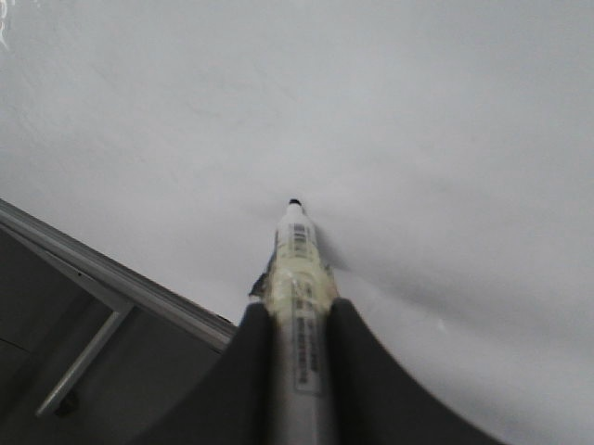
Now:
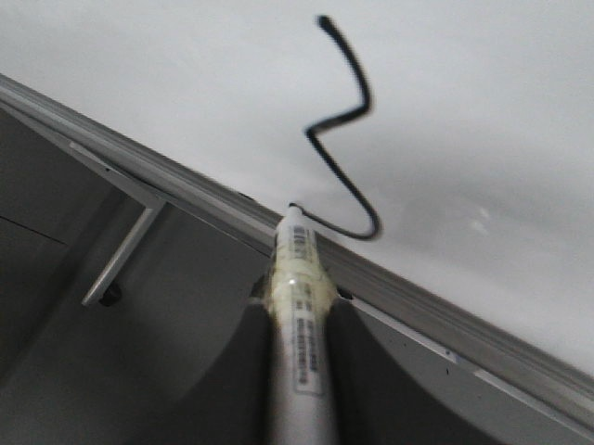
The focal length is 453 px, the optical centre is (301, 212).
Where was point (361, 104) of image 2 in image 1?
hidden
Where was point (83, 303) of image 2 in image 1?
[37, 414]
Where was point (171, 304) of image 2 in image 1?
[130, 415]
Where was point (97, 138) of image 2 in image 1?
[97, 266]
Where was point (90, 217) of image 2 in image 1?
[54, 321]
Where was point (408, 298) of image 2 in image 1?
hidden
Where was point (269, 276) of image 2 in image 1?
on the gripper
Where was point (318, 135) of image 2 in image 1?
hidden
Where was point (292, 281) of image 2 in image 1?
moved
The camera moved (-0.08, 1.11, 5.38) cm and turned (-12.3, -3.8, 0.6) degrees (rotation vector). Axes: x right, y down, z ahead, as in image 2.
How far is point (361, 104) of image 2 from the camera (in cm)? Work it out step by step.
Same point in image 1: hidden, so can't triangulate
Estimated depth ~ 14.0 cm
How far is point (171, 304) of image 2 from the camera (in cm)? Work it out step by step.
Same point in image 1: (130, 415)
Lens distortion: small
Corrected for the turn = (130, 415) rotated by (12.3, 3.8, -0.6) degrees = (175, 305)
Parallax in x = 175 - 171 = 4 px, too small to triangulate
Estimated depth ~ 110.5 cm
